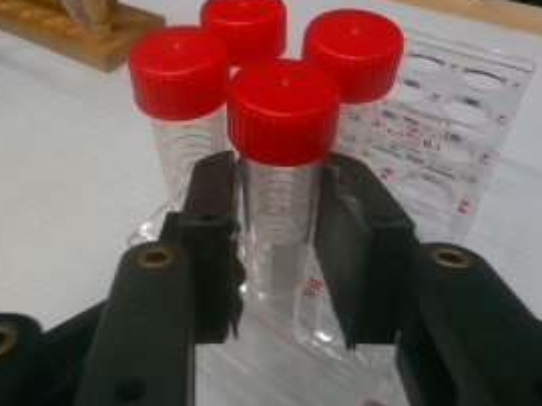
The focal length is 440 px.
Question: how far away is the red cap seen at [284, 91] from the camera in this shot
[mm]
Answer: The camera is 67 mm from the red cap seen at [284, 91].

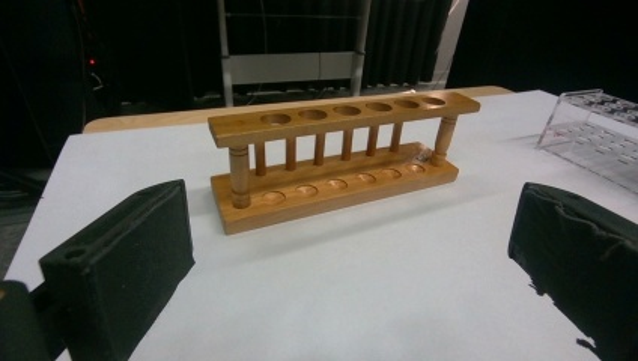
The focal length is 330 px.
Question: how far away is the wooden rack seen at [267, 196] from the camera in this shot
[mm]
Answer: The camera is 280 mm from the wooden rack seen at [267, 196].

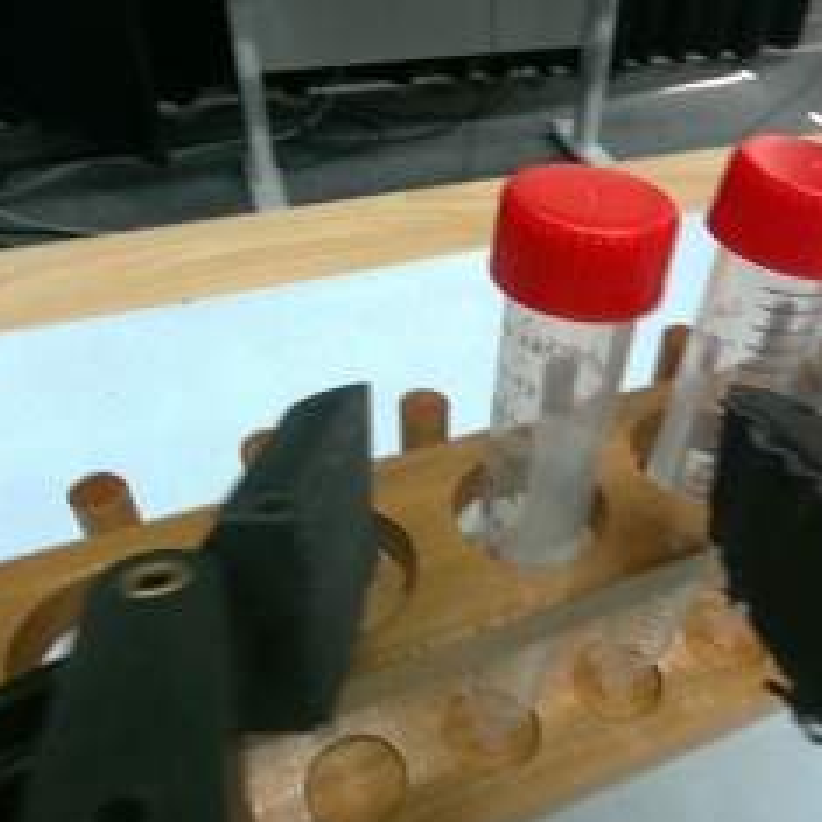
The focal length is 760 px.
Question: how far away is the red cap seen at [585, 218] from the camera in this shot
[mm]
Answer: The camera is 82 mm from the red cap seen at [585, 218].

